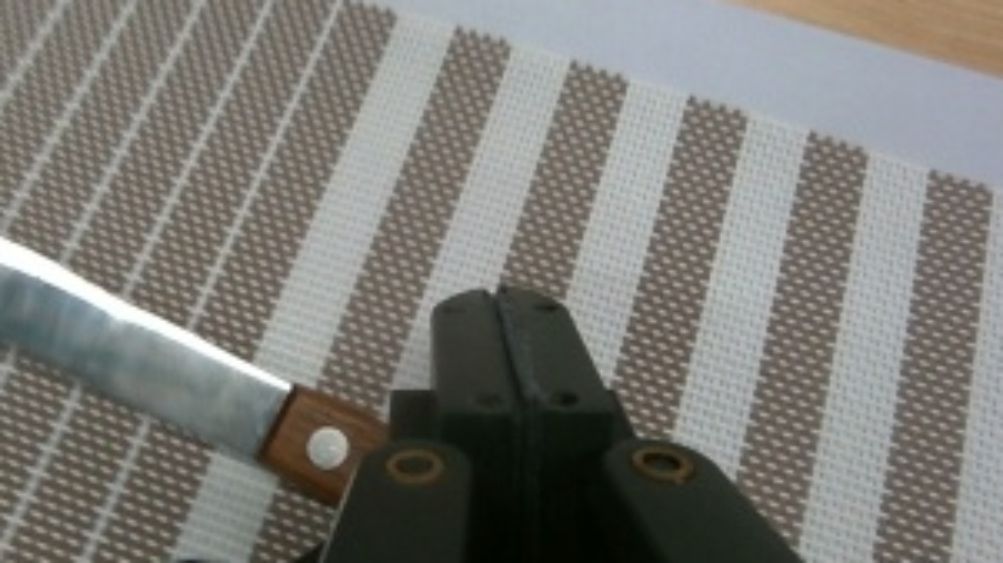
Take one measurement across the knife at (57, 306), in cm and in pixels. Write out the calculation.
Real size ≈ 1.5 cm
Opposite edges: (33, 356), (73, 275)
Size in pixels = √((73 - 33)² + (356 - 275)²) = 90 px
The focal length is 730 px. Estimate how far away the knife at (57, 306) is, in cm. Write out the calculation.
Distance from the camera = focal length · real size / size in pixels = 730 · 1.5 / 90 = 12.2 cm
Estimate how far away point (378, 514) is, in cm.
6.4
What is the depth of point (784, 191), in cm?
13.0
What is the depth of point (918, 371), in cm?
12.0
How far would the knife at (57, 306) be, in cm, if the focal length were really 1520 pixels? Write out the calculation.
Distance from the camera = focal length · real size / size in pixels = 1520 · 1.5 / 90 = 25.3 cm
